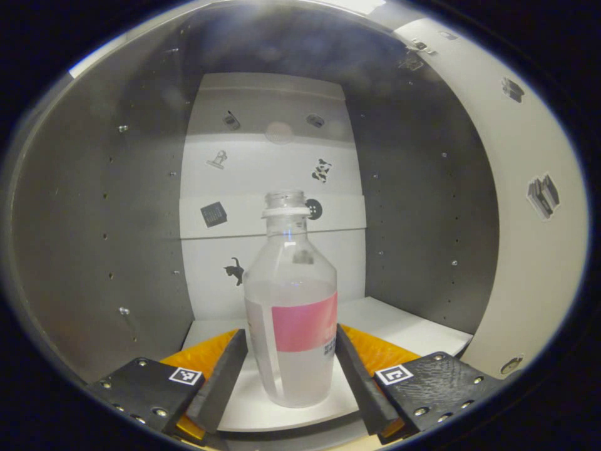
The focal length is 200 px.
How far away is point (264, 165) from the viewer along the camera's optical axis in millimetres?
364

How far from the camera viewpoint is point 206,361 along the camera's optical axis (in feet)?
0.267

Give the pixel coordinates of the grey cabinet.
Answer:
[102, 232]

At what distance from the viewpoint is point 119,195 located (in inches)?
4.45

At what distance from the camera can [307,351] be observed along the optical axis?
9.8cm

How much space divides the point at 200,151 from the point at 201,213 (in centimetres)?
14.1

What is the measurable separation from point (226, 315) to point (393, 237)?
35.4 centimetres

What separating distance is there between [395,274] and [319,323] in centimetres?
29.1

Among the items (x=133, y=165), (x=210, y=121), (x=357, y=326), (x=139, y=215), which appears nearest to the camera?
(x=133, y=165)

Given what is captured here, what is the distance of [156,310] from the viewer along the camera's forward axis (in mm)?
160

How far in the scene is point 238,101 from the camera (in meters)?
0.360

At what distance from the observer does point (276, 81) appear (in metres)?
0.392

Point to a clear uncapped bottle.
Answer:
(293, 313)

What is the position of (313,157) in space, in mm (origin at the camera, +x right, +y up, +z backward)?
(28, 161, -397)

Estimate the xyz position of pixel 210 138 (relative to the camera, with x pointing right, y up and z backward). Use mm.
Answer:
(-178, 200, -336)

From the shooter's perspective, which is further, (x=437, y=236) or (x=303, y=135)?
(x=303, y=135)

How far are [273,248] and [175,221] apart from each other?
9.96 inches

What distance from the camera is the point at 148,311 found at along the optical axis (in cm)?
14.0

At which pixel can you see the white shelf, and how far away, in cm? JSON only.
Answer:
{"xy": [409, 329], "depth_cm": 23.6}

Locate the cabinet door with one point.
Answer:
(528, 250)

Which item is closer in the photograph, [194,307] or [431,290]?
[431,290]
